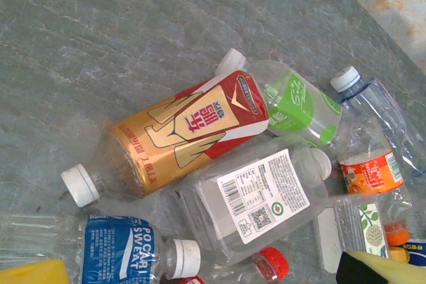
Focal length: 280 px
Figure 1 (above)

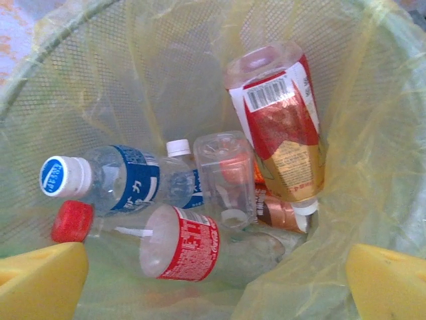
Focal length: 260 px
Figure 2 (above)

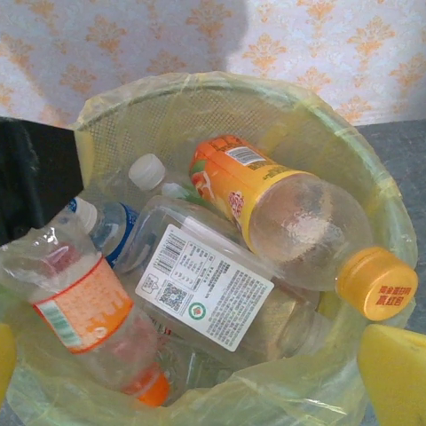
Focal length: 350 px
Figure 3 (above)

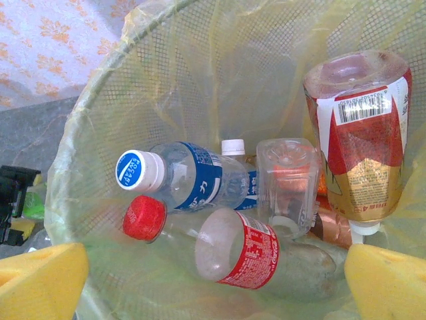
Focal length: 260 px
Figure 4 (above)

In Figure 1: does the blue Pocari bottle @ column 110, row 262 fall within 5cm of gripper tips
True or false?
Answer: False
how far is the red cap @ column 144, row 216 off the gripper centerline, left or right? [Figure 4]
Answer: 5.0cm to the left
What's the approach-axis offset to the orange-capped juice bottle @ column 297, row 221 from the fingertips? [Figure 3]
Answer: ~10.3cm
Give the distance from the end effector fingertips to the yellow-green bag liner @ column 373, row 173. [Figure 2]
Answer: ~11.1cm
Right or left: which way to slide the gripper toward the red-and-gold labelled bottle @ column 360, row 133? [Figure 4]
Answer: Right
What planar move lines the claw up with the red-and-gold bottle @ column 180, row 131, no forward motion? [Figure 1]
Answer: 1.7cm to the left / 0.0cm up
